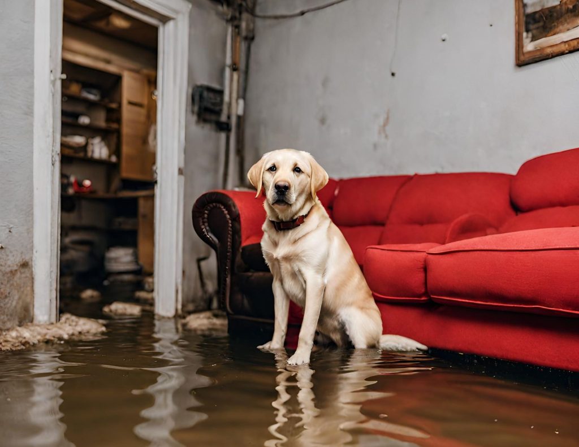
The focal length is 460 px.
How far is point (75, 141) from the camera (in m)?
5.62
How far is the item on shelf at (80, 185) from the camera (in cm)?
560.9
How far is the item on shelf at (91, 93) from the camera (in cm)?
589.8
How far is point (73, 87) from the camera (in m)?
5.74
